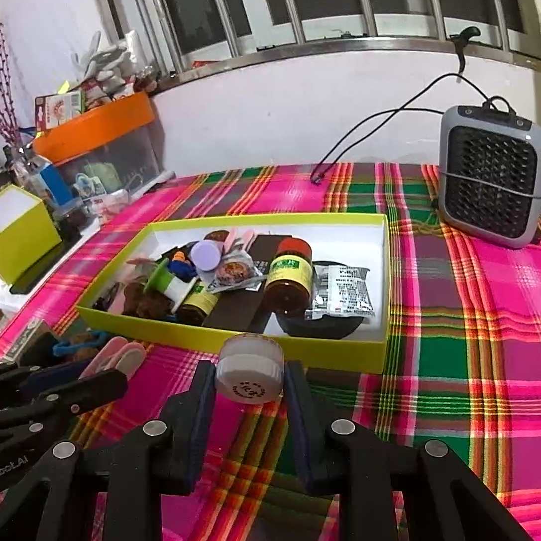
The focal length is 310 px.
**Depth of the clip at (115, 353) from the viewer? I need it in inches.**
Approx. 6.9 inches

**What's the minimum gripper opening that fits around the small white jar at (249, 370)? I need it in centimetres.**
Approx. 2.6 centimetres

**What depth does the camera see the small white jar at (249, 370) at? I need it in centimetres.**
Approx. 11.0 centimetres

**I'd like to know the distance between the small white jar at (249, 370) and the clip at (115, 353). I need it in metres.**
Approx. 0.107 metres

